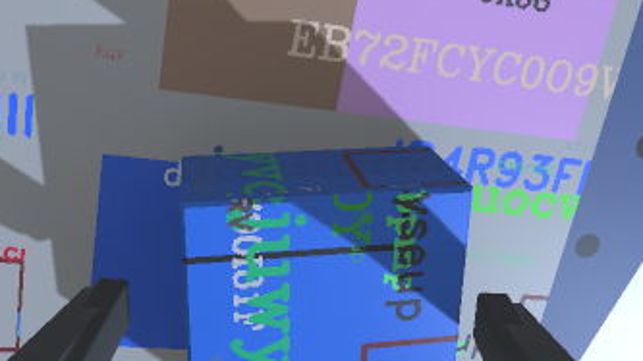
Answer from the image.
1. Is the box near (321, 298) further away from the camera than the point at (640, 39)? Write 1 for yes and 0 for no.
0
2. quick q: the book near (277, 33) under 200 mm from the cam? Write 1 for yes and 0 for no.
1
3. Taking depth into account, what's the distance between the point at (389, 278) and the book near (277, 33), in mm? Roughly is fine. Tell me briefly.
Roughly 57 mm in a straight line.
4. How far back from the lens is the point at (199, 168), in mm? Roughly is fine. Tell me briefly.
About 131 mm.
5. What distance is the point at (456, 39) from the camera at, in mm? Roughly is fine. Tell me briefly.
Close to 141 mm.
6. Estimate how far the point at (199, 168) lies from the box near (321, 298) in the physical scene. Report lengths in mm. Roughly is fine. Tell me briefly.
37 mm
